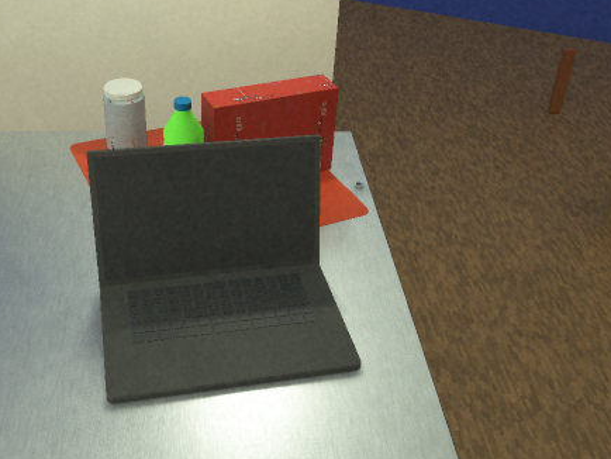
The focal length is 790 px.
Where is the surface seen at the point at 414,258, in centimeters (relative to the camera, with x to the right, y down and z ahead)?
(37.7, 9.9, 275.8)

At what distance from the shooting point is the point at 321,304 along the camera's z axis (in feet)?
3.87

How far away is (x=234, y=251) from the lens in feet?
3.99

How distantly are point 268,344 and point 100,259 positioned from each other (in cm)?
28.3

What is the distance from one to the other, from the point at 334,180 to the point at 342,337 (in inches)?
17.19

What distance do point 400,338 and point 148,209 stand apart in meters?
0.41

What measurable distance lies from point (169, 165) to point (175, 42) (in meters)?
0.80

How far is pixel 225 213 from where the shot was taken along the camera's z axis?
46.86 inches

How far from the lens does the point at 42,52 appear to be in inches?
71.91

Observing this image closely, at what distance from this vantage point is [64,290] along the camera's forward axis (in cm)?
118.6

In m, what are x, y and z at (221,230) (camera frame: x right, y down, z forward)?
(-0.127, 0.001, 1.198)

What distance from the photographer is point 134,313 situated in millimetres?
1137

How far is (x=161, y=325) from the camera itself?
3.671 feet

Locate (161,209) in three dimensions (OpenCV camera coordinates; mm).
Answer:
(-213, -30, 1161)

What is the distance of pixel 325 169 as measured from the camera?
1516mm

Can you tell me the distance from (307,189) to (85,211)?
1.351ft

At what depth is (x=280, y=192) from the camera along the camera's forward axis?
120.1 cm
